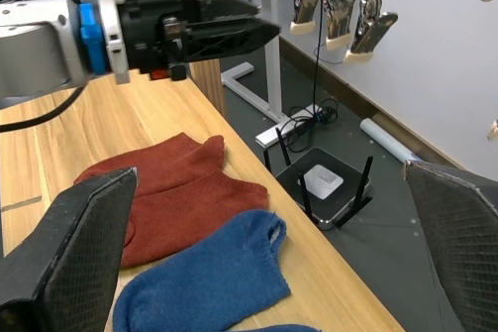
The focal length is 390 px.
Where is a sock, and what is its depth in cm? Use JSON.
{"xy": [227, 276], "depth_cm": 34.9}
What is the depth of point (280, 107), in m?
1.45
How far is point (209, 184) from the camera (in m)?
0.44
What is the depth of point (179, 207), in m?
0.42
